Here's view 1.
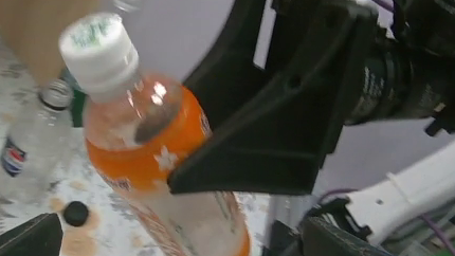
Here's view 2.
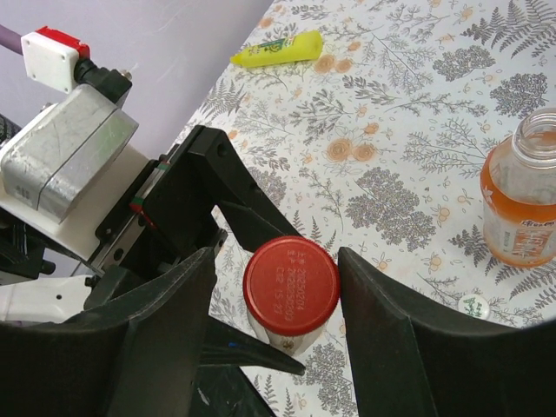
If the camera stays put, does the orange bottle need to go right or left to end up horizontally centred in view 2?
left
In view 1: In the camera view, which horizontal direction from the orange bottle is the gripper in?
right
